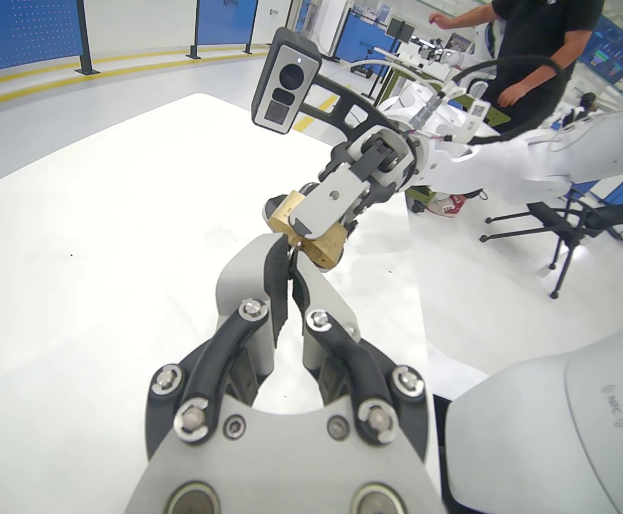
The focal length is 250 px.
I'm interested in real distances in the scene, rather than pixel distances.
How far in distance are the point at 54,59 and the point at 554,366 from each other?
286.2 centimetres

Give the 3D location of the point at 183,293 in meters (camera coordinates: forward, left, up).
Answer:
(0.255, 0.138, -0.040)

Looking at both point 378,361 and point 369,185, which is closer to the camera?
point 378,361

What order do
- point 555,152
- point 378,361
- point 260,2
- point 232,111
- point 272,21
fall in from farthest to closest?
point 272,21
point 260,2
point 232,111
point 555,152
point 378,361

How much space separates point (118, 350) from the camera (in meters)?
0.20

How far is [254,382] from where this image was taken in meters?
0.09

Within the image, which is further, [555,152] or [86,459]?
[555,152]

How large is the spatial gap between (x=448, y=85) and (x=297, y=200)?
172mm

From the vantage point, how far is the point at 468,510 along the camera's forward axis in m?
0.29

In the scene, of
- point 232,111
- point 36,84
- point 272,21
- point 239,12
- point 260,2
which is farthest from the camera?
point 272,21

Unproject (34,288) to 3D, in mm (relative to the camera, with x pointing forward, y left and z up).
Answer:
(200, 264, -30)

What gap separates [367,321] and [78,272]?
33.2 cm

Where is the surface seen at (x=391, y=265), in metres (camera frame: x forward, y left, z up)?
(0.414, -0.131, -0.013)

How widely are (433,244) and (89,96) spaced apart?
267.8cm

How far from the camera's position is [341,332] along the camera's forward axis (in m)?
0.08

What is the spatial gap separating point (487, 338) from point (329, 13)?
556.3cm

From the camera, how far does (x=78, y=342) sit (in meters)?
0.19

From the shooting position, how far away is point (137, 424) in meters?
0.17

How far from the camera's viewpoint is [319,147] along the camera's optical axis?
24.43 inches

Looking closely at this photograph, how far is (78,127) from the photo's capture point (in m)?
1.29

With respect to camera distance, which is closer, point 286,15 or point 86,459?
point 86,459

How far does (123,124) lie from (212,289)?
1.290 feet

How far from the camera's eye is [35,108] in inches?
49.11
